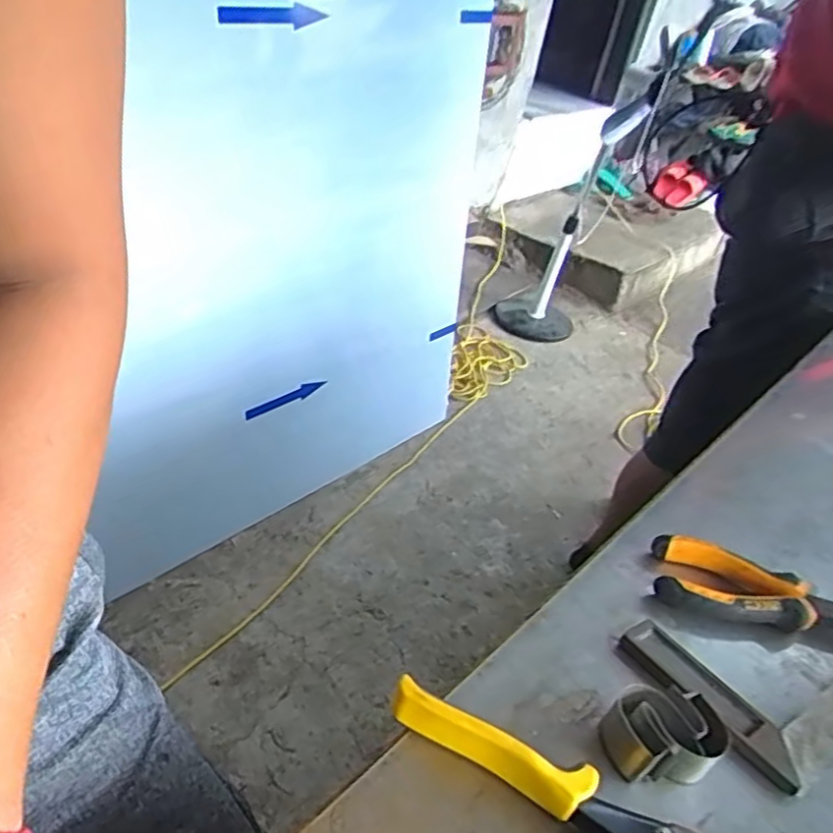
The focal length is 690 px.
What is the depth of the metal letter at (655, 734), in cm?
36.7
